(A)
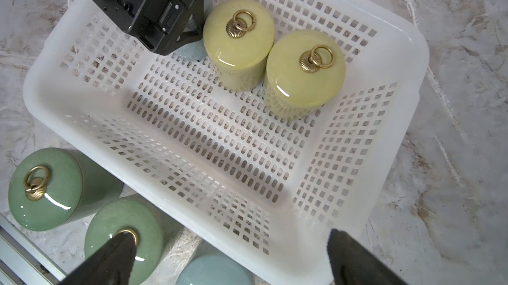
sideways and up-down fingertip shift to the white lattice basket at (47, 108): 19 centimeters left and 1 centimeter up.
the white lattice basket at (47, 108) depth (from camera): 21 centimeters.
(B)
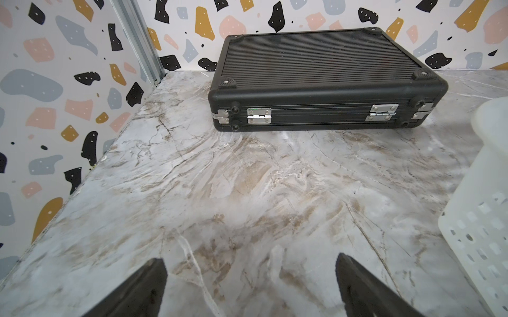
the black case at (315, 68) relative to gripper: 9 centimeters right, 9 centimeters up and 22 centimeters forward.
